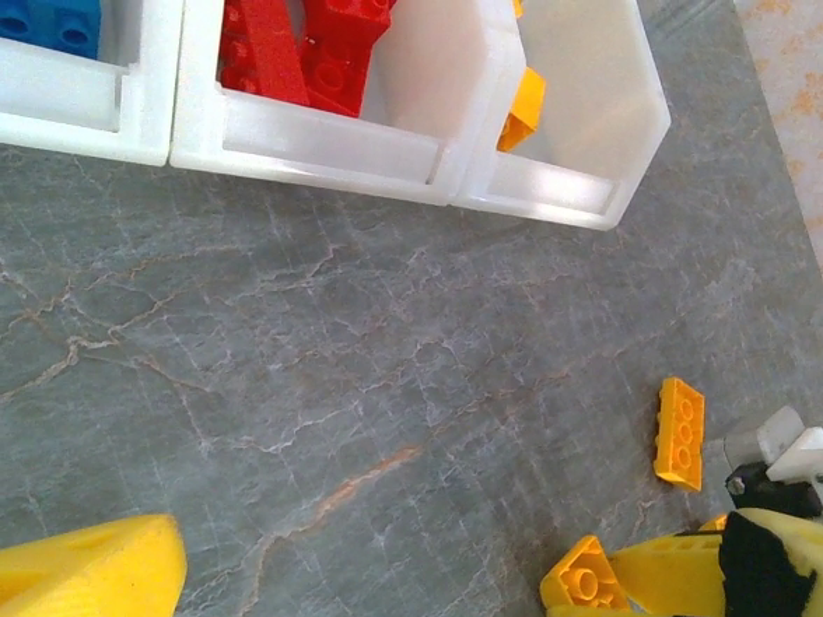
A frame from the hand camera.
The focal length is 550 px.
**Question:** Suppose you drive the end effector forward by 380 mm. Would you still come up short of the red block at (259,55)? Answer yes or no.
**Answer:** No.

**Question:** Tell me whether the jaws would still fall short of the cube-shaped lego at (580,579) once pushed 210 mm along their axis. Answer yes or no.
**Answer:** No.

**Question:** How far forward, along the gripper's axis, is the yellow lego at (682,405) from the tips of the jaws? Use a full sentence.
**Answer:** The gripper's remaining advance to be level with the yellow lego at (682,405) is 224 mm.

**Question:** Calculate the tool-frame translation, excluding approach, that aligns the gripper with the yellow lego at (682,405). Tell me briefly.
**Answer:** You'd move 147 mm right and 116 mm down.

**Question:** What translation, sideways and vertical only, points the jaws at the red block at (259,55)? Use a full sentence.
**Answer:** Centering the claw on the red block at (259,55) means moving it 73 mm left and 78 mm up.

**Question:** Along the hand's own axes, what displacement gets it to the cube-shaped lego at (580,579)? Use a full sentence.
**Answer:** It's 62 mm right, 143 mm down and 114 mm forward in the gripper's frame.

